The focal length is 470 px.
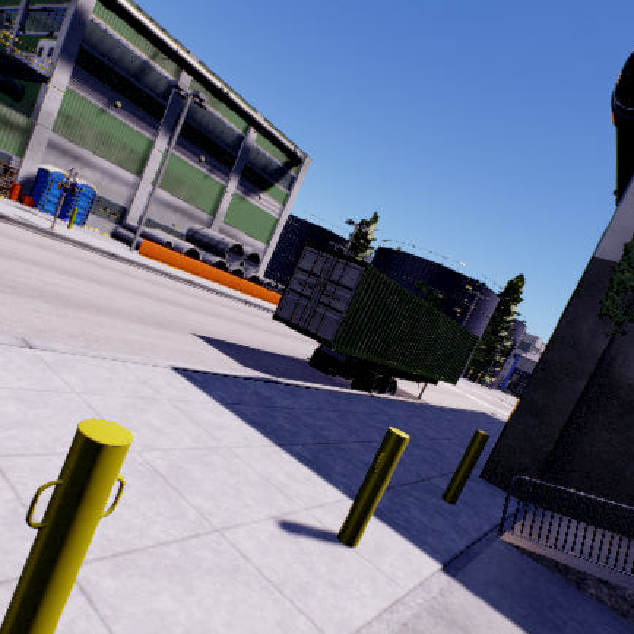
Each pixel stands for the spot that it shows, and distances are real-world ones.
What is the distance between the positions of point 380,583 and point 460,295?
5892cm

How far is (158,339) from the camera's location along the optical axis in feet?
34.2

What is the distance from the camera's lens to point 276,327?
80.7 feet

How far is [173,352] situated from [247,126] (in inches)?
1490

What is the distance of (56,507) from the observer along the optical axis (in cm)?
175

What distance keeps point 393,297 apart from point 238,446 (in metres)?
9.12

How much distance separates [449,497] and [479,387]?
63016 millimetres

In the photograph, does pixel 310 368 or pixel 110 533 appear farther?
pixel 310 368

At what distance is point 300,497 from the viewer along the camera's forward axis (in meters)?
4.89

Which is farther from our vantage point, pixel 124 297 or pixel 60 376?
pixel 124 297

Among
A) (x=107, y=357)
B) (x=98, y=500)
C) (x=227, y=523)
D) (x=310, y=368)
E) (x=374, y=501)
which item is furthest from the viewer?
(x=310, y=368)

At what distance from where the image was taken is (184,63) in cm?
3513

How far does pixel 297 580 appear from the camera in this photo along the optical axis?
135 inches

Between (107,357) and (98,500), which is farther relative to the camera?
(107,357)

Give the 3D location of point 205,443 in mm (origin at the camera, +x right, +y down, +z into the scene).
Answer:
(-1286, 1465, 5209)

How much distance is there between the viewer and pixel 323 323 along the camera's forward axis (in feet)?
41.2

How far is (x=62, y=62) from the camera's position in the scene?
3049 centimetres

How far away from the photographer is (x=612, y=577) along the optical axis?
5936 millimetres

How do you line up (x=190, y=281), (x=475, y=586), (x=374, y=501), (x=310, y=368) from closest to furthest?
(x=374, y=501) → (x=475, y=586) → (x=310, y=368) → (x=190, y=281)

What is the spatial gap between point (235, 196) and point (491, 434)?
34.6m

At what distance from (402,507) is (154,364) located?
14.2 ft

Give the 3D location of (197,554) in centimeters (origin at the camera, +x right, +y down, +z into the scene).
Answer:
(-86, 172, 321)

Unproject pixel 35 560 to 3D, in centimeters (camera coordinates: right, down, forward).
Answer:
(-112, 97, 175)
